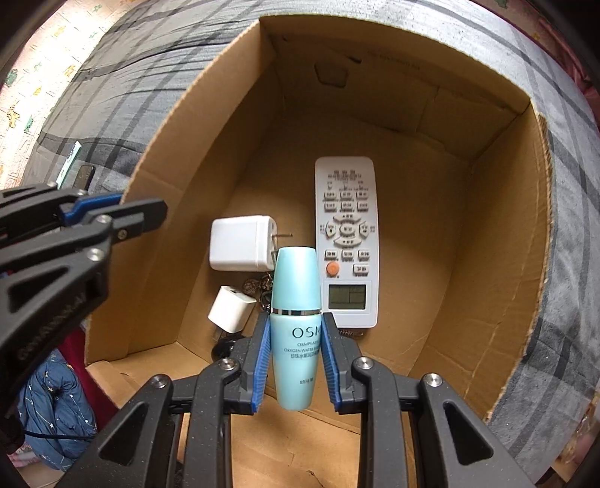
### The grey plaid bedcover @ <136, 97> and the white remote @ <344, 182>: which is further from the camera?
the grey plaid bedcover

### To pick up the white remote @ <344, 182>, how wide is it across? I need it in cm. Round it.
about 5 cm

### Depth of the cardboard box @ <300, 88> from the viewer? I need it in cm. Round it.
about 18 cm

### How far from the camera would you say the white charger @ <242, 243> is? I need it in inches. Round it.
about 7 in

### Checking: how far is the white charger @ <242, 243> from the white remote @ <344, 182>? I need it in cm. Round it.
about 9 cm

